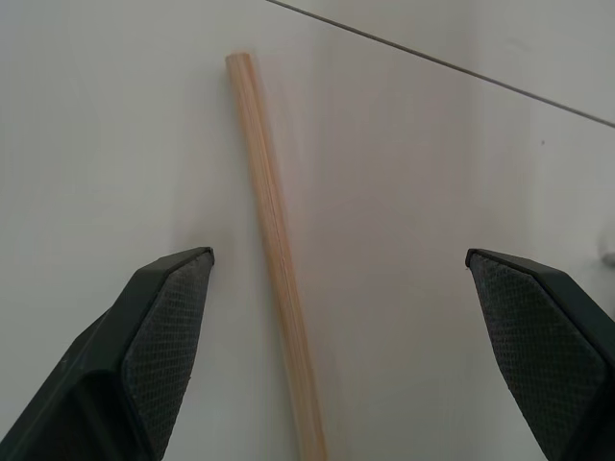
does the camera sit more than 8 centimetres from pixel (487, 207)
Yes
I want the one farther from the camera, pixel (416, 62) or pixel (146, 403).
Pixel (416, 62)
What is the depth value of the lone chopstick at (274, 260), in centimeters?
11.1 centimetres
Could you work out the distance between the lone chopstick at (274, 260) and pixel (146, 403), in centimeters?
5.5 centimetres
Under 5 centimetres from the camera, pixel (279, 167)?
No
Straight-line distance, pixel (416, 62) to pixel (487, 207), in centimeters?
5.6 centimetres
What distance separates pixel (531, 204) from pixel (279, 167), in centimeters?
9.0 centimetres
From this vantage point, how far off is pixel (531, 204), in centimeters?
13.3 centimetres
